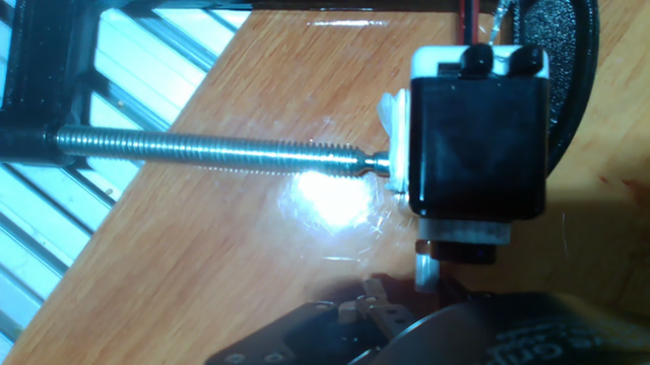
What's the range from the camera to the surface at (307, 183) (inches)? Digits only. 9.5
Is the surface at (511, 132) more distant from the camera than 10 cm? Yes
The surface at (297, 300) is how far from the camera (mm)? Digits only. 238
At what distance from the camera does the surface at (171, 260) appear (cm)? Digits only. 24.5
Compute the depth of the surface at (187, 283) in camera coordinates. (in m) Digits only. 0.244
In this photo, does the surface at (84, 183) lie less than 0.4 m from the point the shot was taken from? Yes
